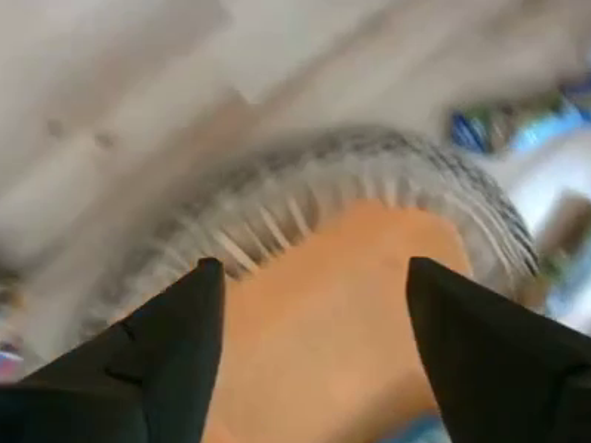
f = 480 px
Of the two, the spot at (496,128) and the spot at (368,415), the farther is the spot at (368,415).
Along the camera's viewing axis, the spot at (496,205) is 36 cm out.
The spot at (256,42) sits 26 cm from the camera.
